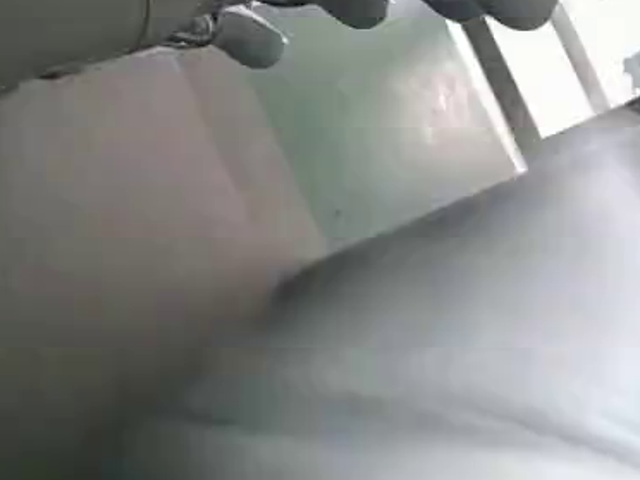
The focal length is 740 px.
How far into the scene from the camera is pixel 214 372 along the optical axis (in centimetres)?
29.5

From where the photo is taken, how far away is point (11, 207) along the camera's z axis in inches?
10.05

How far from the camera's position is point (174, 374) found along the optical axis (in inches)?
11.09

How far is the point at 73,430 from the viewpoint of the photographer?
0.801 ft

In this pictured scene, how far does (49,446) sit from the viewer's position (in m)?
0.237

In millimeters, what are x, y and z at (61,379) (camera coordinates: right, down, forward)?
(-83, 44, 248)

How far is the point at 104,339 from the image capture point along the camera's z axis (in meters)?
0.264

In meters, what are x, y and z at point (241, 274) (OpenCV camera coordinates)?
(-0.033, 0.014, 0.326)

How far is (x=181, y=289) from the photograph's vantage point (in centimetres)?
29.8

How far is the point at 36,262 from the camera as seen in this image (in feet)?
0.839

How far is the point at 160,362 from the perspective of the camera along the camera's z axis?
0.278 m
